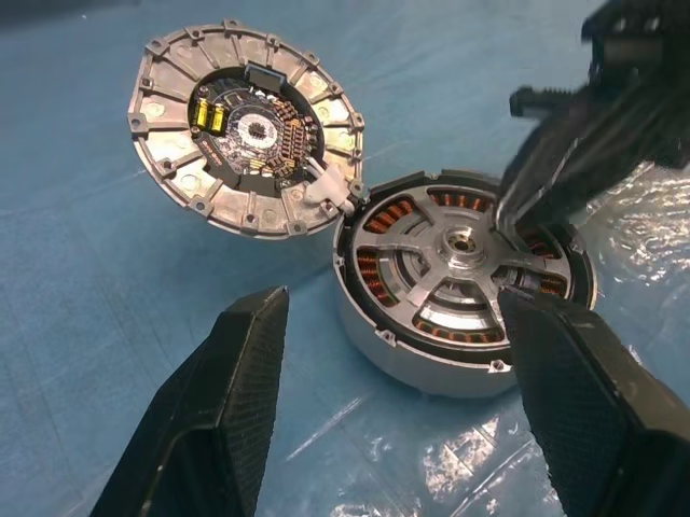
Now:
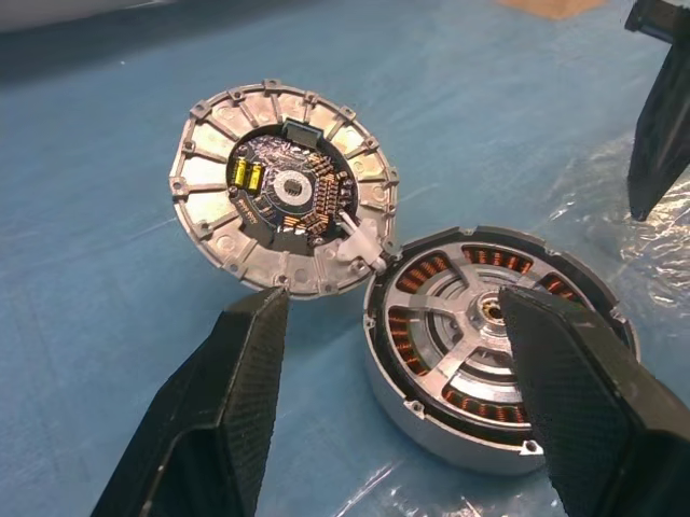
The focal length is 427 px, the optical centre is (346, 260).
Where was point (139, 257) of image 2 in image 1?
[105, 207]
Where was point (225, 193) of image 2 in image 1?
[188, 133]
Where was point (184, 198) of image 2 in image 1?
[144, 136]
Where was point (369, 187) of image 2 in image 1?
[335, 132]
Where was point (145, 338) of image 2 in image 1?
[113, 286]
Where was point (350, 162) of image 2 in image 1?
[315, 107]
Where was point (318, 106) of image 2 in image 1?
[281, 49]
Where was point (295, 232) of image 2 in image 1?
[262, 175]
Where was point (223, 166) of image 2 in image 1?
[184, 105]
